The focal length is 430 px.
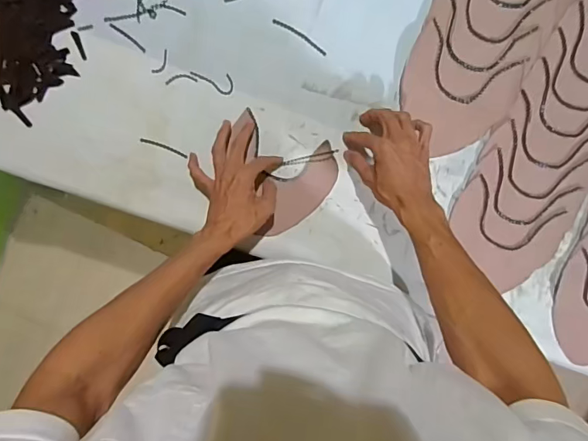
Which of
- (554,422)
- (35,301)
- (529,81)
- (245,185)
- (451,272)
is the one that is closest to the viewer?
(554,422)

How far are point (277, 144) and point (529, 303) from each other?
1.486 ft

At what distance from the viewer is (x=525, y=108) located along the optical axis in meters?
0.624

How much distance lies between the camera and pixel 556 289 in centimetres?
66.4

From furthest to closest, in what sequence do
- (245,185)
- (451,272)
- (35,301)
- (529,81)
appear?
(35,301) > (529,81) > (245,185) > (451,272)

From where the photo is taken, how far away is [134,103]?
62.5 centimetres

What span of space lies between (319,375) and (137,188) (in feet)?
1.436

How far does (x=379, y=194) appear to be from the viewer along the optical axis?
0.561 m

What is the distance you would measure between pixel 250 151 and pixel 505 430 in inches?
18.09

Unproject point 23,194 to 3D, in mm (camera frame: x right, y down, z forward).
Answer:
(-895, -85, 1414)

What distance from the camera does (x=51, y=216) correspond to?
147.8cm

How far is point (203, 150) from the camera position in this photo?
633mm

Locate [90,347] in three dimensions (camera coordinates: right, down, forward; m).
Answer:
(-0.185, 0.115, 0.389)

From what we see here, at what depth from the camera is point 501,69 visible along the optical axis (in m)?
0.616

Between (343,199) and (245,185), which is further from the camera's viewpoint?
(343,199)

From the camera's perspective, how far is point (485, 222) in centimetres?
64.6

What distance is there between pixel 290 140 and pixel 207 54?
0.557 feet

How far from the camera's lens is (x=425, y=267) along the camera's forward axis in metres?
0.495

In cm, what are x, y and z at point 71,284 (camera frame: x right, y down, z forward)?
(-79.9, 23.1, 153.6)

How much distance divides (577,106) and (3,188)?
148.3cm

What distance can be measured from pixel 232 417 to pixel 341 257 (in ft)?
1.366

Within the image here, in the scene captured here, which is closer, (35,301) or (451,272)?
(451,272)
